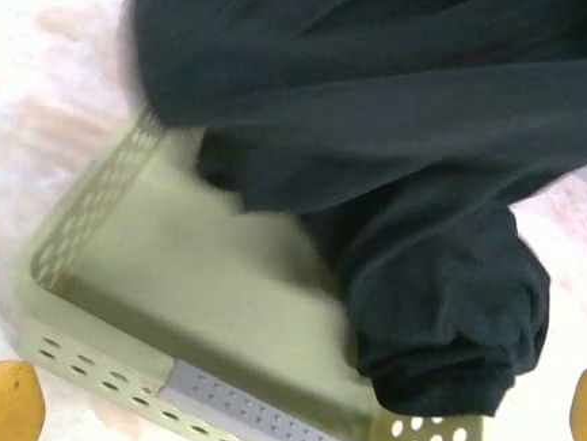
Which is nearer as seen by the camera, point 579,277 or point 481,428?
point 481,428

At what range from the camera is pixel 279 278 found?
33.2 cm

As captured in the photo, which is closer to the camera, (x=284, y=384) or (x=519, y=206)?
(x=284, y=384)

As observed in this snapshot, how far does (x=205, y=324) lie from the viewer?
29.3 centimetres

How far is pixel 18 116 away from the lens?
30.6 centimetres

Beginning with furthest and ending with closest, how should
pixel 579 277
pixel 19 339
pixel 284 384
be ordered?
pixel 579 277
pixel 284 384
pixel 19 339

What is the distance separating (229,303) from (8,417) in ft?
0.721

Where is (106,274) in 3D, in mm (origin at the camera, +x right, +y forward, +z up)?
(-98, 282, -28)

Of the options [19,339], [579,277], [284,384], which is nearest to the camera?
[19,339]

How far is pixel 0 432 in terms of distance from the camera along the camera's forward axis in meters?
0.085

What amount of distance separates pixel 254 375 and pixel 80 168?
0.153 metres

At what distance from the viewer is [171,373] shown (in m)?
0.203

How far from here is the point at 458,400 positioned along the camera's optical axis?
256 mm

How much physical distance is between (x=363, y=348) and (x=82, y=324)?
14.9cm

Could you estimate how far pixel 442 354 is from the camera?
26.5cm

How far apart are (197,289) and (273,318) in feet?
0.157

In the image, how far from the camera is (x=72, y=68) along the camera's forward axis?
1.127 feet

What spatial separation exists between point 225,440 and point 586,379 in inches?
7.36

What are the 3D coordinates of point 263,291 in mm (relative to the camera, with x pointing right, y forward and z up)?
(-18, 322, -42)

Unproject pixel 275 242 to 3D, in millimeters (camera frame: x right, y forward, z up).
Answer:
(-11, 346, -14)

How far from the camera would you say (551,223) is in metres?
0.542

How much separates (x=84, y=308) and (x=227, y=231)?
0.097 m

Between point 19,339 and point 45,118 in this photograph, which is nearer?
point 19,339
